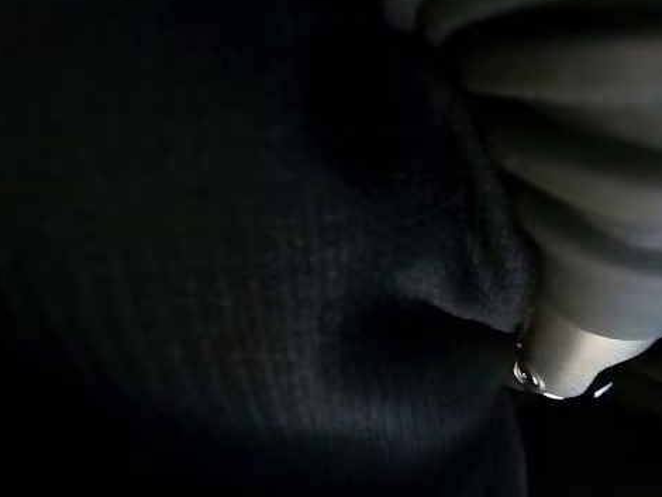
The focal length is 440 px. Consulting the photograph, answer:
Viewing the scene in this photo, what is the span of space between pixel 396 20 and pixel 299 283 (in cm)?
4.3

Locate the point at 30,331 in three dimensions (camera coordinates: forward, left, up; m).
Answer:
(0.065, 0.043, -0.012)

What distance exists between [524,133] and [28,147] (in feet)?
0.255

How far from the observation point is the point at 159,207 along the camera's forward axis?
6.2 cm

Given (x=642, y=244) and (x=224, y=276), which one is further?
(x=642, y=244)

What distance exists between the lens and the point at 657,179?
0.071 metres

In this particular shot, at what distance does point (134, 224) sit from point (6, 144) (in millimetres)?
21

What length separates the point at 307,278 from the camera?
0.062m

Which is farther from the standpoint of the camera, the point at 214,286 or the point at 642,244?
the point at 642,244

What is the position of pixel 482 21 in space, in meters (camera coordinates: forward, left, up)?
(0.068, -0.022, 0.033)

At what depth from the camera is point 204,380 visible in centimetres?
6.0

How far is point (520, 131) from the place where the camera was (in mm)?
79

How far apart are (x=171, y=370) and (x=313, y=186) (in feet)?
0.105

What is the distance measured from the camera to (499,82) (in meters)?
0.072

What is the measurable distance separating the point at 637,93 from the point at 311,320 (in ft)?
0.194

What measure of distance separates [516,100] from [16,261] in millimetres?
82

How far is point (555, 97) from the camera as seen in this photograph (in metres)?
0.072

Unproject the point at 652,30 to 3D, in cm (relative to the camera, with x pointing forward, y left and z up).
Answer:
(6.1, -4.4, 3.0)

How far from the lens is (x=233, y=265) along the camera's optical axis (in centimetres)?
6.1

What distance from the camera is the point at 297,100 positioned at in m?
0.063

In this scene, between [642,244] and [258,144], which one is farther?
[642,244]
